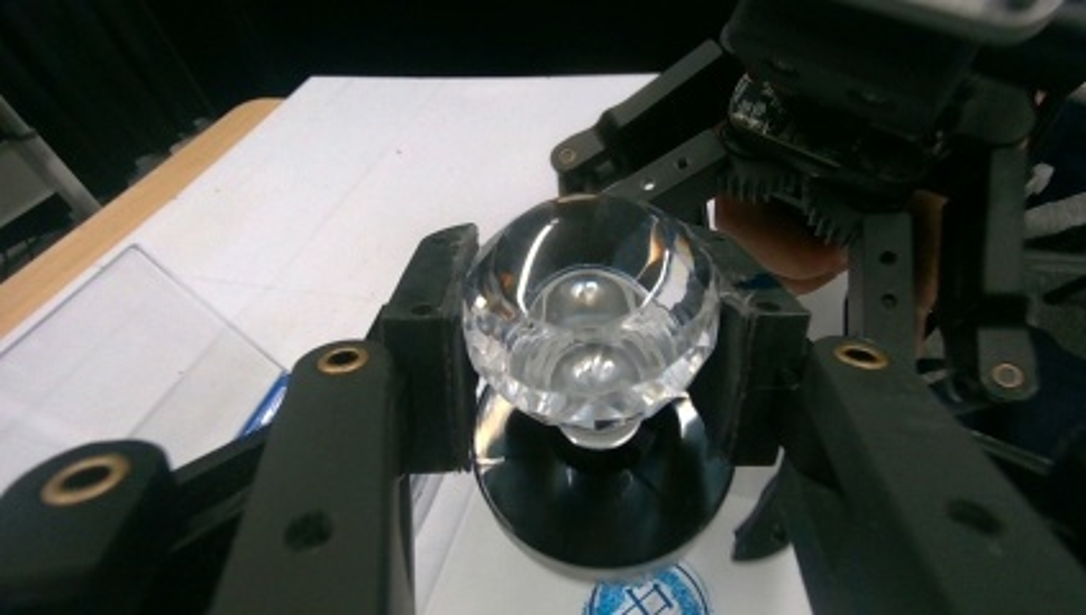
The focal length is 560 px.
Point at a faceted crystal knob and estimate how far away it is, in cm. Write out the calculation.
Pixel: (592, 280)
Endpoints: (490, 241), (691, 379)
Apparent size = √((691 - 490)² + (379 - 241)²) = 244 px
Actual size ≈ 4.0 cm
Depth = focal length × actual size / apparent size = 560 × 4.0 / 244 = 9.2 cm
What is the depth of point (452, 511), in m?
0.221
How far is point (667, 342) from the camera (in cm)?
8.5
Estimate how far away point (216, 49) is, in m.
1.122
